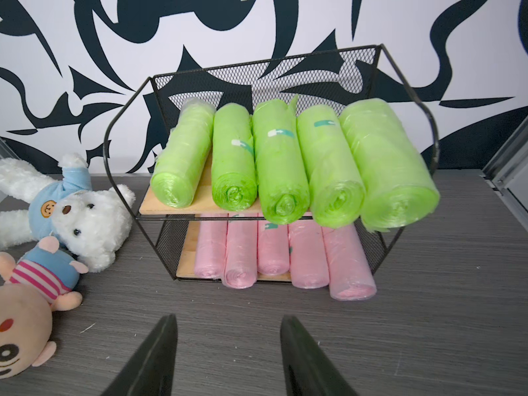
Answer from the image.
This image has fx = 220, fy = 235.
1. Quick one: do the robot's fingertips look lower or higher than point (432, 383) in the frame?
Higher.
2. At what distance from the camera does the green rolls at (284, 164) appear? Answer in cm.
19.3 cm.
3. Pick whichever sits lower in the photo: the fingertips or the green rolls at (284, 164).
The fingertips.
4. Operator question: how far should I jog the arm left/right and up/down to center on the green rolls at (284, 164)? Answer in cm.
Right: 4.3 cm, then up: 2.7 cm.
